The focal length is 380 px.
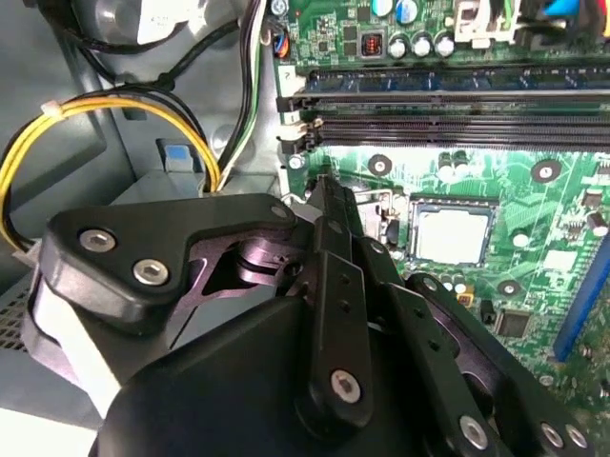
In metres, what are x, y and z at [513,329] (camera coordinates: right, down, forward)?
(0.128, 0.063, 0.229)

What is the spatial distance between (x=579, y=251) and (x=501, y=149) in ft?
0.239

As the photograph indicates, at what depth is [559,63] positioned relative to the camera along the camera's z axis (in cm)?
14.4

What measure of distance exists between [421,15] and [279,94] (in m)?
0.070

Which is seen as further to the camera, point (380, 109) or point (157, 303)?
point (380, 109)

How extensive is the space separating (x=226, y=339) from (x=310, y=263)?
0.039 metres

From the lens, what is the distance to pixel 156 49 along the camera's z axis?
194mm

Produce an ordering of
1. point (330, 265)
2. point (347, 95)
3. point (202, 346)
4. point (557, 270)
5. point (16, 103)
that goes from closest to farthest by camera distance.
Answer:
point (202, 346) → point (330, 265) → point (347, 95) → point (16, 103) → point (557, 270)

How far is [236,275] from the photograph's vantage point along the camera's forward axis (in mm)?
112

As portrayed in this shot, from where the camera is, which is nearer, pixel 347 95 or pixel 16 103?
pixel 347 95

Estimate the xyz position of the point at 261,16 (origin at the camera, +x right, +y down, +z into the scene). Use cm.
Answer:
(-1.7, -8.6, 15.4)

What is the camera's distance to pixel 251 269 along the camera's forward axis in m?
0.113

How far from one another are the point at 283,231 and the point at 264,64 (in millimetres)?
105

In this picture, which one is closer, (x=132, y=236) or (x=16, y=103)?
(x=132, y=236)

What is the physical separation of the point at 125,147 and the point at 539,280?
0.842 feet

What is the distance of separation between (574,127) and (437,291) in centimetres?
9.9

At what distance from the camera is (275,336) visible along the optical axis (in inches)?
2.97

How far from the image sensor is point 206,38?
0.180 m

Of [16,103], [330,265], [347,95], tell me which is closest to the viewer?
[330,265]

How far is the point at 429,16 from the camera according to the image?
0.475 feet

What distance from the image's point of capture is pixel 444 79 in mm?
142

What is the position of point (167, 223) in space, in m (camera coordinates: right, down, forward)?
(-0.031, -0.001, 0.085)

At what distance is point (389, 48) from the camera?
148 millimetres
